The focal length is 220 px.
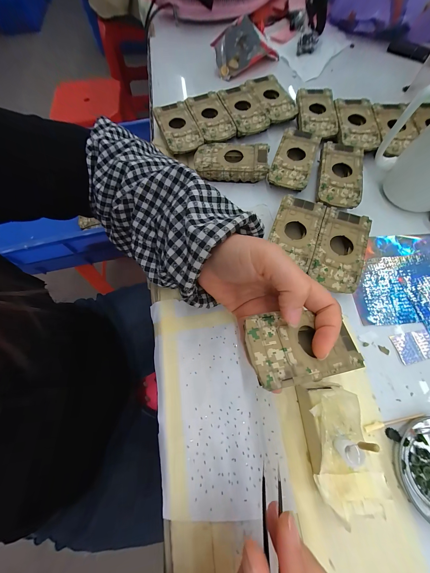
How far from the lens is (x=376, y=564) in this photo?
15.8 centimetres

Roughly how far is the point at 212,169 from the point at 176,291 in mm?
165

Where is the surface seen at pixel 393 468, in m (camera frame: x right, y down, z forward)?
(0.149, 0.152, 0.180)

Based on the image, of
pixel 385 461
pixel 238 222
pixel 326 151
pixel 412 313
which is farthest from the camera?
pixel 326 151

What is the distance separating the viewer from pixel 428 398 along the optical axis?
0.648 feet

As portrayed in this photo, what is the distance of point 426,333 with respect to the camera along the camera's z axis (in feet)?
0.715

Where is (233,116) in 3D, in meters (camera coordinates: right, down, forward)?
(0.027, -0.244, 0.308)

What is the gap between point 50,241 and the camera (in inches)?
17.79

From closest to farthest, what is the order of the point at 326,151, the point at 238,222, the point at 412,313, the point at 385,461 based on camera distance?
the point at 238,222, the point at 385,461, the point at 412,313, the point at 326,151

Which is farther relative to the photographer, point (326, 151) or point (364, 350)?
point (326, 151)

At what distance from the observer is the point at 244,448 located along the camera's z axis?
188 mm

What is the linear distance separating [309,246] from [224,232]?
12.2 centimetres

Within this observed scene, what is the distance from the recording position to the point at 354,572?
0.515ft

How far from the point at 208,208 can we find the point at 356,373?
207 mm

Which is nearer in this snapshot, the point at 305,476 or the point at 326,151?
the point at 305,476

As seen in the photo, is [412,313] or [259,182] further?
[259,182]

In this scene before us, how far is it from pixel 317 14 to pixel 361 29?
9.0cm

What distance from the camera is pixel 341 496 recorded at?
149mm

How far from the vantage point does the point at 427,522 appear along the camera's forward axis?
16.7 cm

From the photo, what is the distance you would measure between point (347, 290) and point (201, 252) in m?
0.160

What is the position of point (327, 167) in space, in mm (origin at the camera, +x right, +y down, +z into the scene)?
(142, -150, 271)

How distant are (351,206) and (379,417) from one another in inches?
8.73

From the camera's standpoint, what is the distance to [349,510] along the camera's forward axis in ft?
0.481
